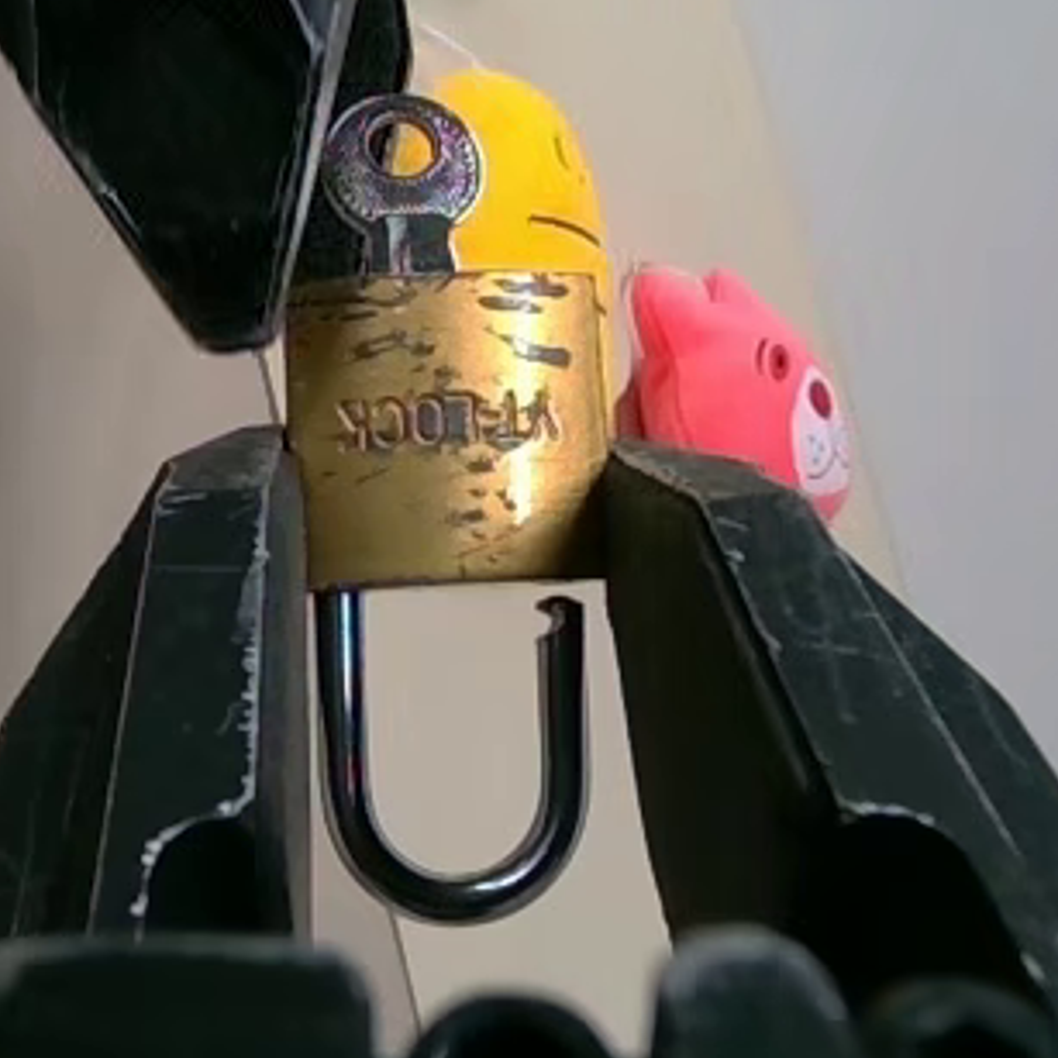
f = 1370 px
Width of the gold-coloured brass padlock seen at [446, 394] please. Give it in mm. 25 mm.
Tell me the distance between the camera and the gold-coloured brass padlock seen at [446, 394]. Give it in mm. 102 mm.
